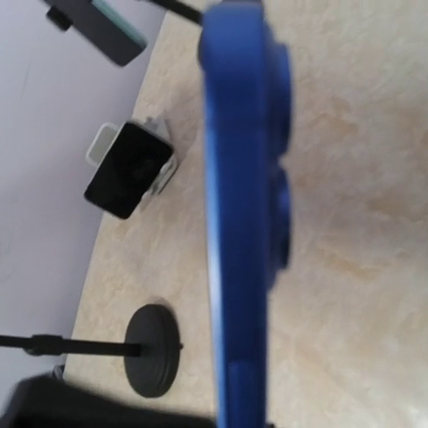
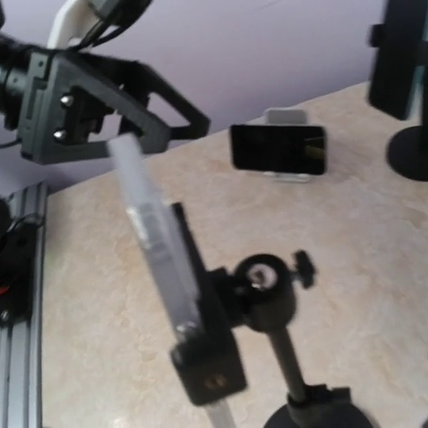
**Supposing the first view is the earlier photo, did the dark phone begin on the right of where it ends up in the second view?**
no

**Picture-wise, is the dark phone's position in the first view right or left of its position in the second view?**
left

